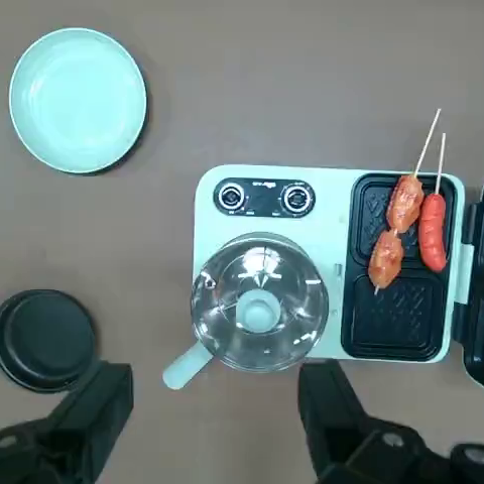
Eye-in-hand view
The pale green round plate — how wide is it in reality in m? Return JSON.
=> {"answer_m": 0.198}
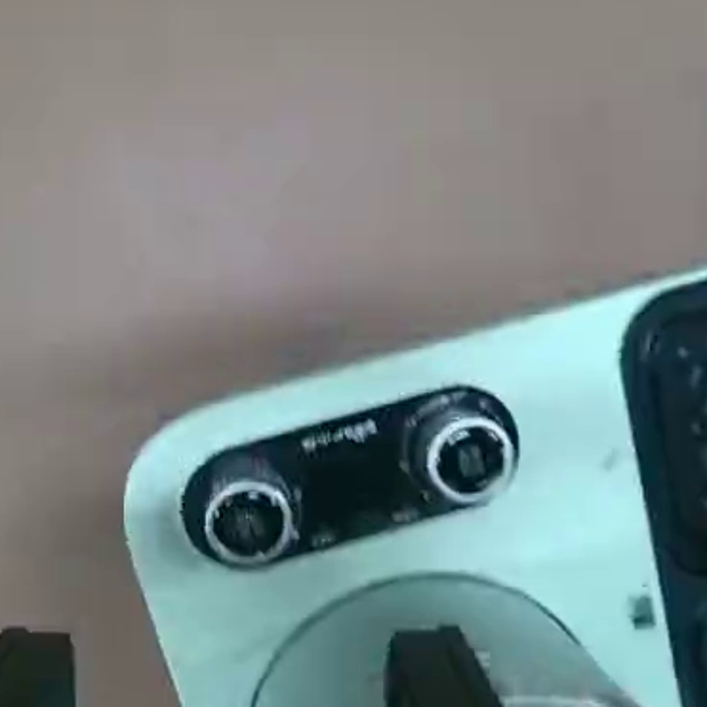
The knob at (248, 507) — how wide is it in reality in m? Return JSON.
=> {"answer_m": 0.033}
